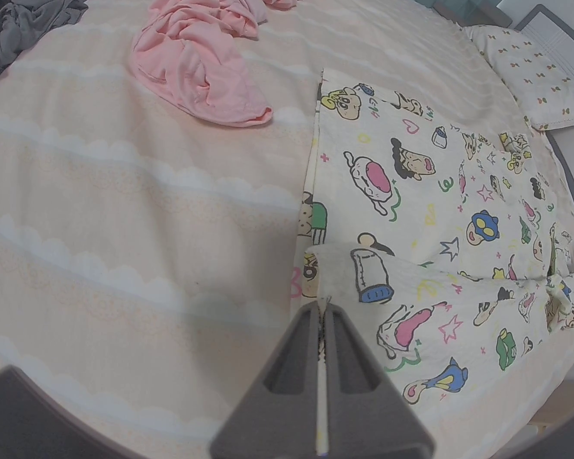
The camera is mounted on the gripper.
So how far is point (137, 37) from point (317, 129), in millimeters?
221 mm

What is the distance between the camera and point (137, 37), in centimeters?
16.1 cm

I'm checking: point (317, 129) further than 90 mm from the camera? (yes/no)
yes

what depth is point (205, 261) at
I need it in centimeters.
13.6 cm

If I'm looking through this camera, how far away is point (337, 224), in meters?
0.162 m

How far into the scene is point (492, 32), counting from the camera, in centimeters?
49.0 cm

